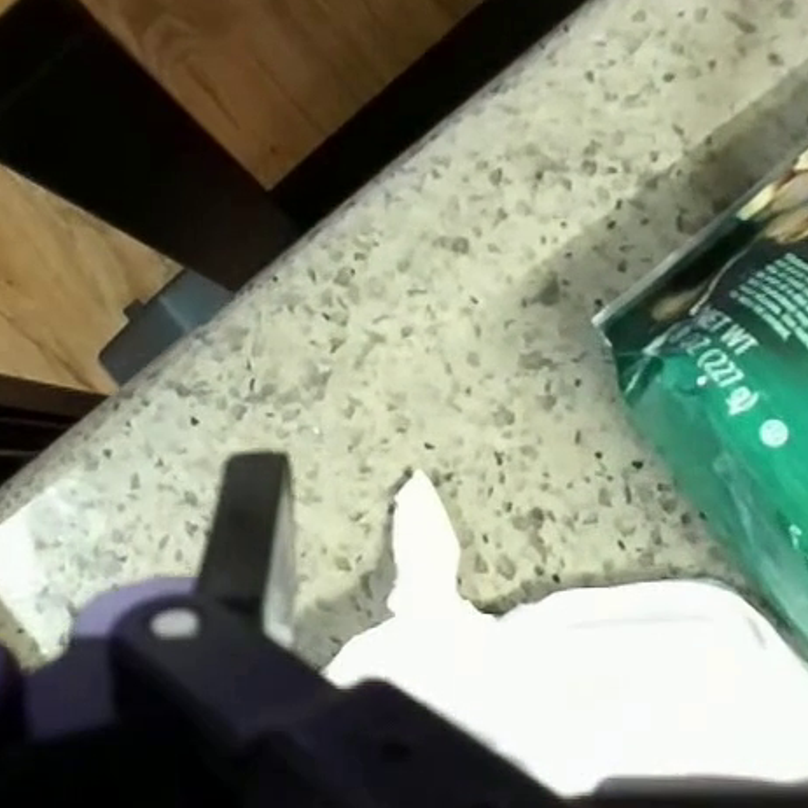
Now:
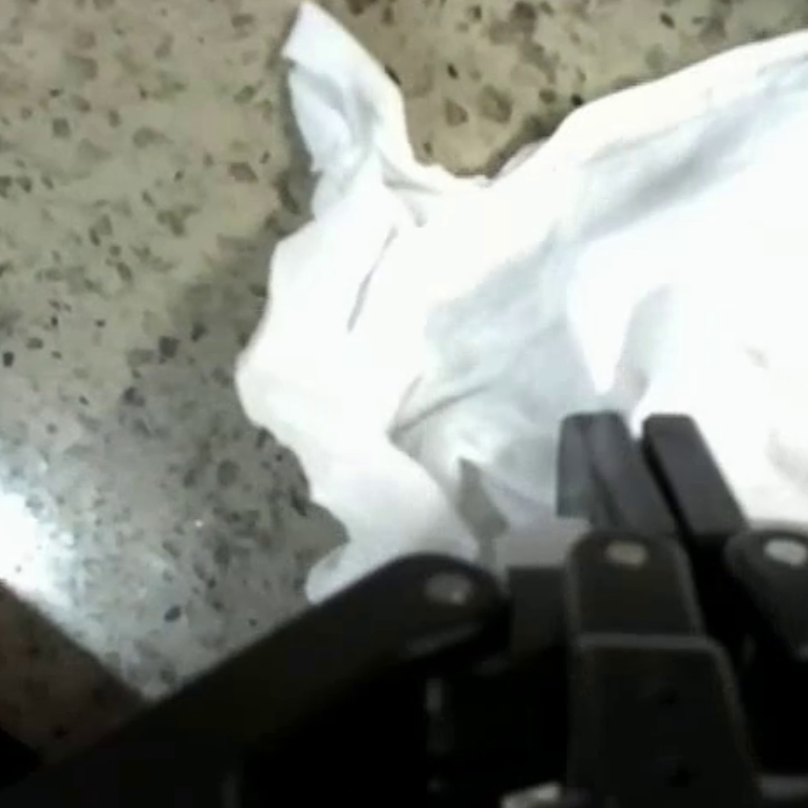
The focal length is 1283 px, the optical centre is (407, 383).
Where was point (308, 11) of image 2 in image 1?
[417, 476]
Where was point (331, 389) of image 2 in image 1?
hidden
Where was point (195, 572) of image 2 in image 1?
hidden
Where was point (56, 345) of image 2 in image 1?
hidden
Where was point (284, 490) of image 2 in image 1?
hidden
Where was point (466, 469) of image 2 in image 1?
hidden
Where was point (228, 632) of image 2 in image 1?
out of view
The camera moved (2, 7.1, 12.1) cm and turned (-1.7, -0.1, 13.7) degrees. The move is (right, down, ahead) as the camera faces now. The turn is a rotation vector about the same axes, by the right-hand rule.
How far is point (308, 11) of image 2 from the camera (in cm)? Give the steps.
Same point in image 1: (417, 476)
Lens distortion: small
Without the rotation = (417, 476) rotated by (1.7, 0.1, -13.7) degrees = (436, 433)
Parallax in y = 433 - 11 = 422 px
Pixels from centre = 433 - 383 = 50 px
Depth = (focal length × move down - pixels from centre × move ahead) / parallax = (1283 × 7.1 - 50 × 12.1) / 422 = (9109.3 - 605) / 422 = 8504.3 / 422 = 20.2 cm
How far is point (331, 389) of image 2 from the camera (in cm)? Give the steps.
Same point in image 1: hidden, so can't triangulate
Estimated depth ≈ 18.6 cm
